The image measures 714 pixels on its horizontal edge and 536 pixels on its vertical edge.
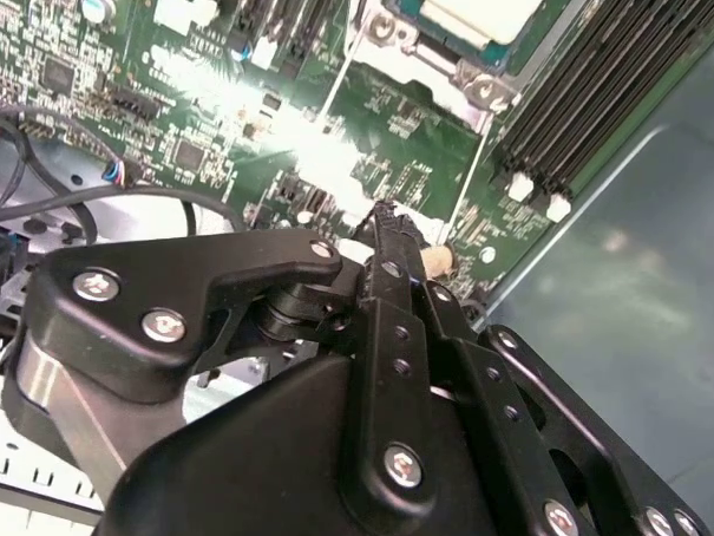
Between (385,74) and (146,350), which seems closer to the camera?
(146,350)

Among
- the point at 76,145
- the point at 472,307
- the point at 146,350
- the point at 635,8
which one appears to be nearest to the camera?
the point at 146,350

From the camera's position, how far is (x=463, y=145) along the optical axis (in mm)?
202

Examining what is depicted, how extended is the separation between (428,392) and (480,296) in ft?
0.570

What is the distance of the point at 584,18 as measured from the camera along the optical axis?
0.172 metres

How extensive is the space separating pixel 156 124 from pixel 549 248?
186mm

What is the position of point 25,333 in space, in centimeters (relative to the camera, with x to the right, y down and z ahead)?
(-4.9, 1.0, 6.8)

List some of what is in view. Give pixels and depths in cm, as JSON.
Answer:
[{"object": "silver cpu cover", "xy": [386, 31], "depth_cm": 17.1}, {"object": "thin metal lever rod", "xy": [469, 178], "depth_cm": 21.0}]

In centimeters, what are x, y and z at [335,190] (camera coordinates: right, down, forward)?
(-1.0, -3.6, 21.5)

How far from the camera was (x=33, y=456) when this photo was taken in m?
0.199

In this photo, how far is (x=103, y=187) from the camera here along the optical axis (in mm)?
203

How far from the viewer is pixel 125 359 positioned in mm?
63

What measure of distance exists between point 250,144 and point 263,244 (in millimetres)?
114

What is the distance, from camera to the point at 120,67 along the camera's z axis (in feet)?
0.611

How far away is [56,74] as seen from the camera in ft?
0.616

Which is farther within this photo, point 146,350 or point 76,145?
point 76,145

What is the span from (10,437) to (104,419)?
17.8 centimetres

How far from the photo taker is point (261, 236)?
0.349 ft
